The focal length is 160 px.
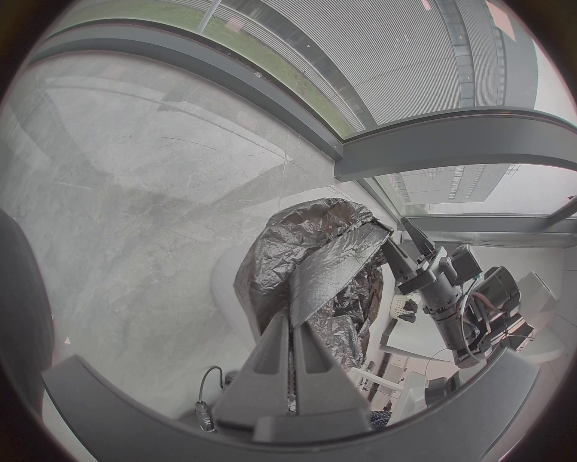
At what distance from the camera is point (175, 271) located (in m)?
0.252

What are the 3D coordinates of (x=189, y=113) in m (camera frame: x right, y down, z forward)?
(-0.204, -0.246, 0.241)

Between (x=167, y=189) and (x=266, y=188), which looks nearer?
(x=167, y=189)

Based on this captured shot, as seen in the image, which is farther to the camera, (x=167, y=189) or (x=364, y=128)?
(x=364, y=128)

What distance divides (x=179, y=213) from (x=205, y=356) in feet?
1.082

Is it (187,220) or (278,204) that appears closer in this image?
(187,220)

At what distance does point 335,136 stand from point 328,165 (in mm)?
121

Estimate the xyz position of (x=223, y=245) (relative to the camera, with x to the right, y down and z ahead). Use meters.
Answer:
(-0.135, 0.029, 0.314)

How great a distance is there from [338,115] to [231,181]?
43.9 centimetres

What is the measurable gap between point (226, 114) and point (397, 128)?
1.739 ft

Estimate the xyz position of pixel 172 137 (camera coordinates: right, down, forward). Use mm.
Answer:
(-223, -183, 227)

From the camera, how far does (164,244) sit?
0.240m

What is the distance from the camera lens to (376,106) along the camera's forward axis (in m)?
0.372

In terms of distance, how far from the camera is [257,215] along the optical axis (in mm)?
364

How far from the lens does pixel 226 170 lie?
30.6 cm

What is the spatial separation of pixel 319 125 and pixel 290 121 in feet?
0.384

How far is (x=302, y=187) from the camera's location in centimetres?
45.3

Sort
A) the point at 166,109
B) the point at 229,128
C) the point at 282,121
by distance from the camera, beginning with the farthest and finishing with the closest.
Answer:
the point at 282,121
the point at 229,128
the point at 166,109

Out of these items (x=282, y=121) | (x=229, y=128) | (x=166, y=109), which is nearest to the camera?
(x=166, y=109)

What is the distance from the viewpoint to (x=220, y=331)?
30.8cm

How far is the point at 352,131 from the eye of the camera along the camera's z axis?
1.656 ft

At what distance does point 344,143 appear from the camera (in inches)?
21.04

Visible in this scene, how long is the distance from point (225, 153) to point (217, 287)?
29.0cm
